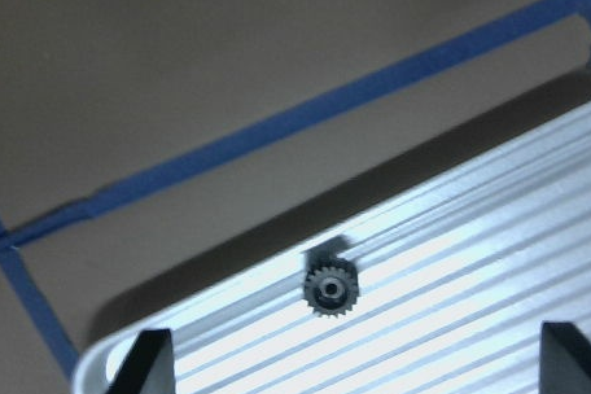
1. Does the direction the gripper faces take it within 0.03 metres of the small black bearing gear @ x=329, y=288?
Yes.
